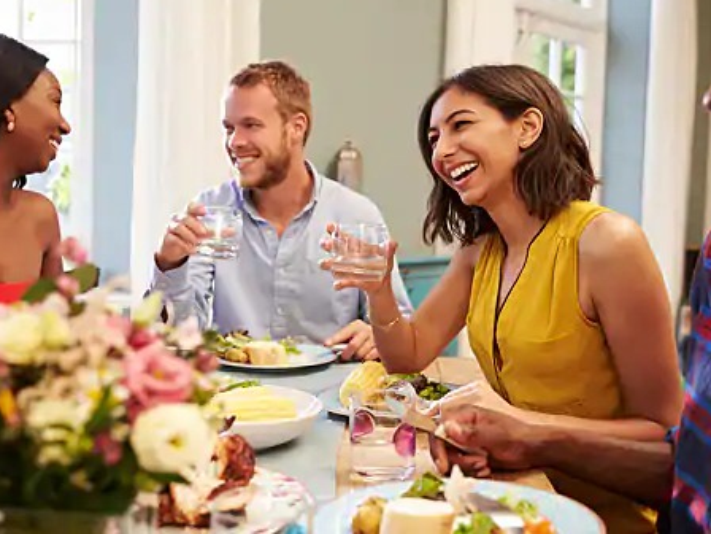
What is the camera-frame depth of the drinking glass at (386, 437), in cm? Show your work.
Opposite edges: (365, 405), (365, 481)
Real size across the line of sight ≈ 9.9 cm
Size in the image = 481 - 405 = 76 px
Focal length ≈ 960 px
Distance from the camera = focal length * real size / size in the image = 960 * 9.9 / 76 = 125.1 cm
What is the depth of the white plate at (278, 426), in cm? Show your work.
Opposite edges: (307, 392), (254, 450)
Real size across the line of sight ≈ 10.7 cm
Size in the image = sqrt((307 - 254)^2 + (450 - 392)^2) = 79 px
Distance from the camera = focal length * real size / size in the image = 960 * 10.7 / 79 = 130.0 cm
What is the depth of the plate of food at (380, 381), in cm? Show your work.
Opposite edges: (330, 404), (461, 386)
Real size across the line of sight ≈ 21.2 cm
Size in the image = sqrt((461 - 330)^2 + (404 - 386)^2) = 132 px
Distance from the camera = focal length * real size / size in the image = 960 * 21.2 / 132 = 154.2 cm
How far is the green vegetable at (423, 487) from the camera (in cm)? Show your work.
Opposite edges: (403, 493), (444, 497)
Real size across the line of sight ≈ 4.5 cm
Size in the image = sqrt((444 - 403)^2 + (497 - 493)^2) = 41 px
Distance from the camera = focal length * real size / size in the image = 960 * 4.5 / 41 = 105.4 cm
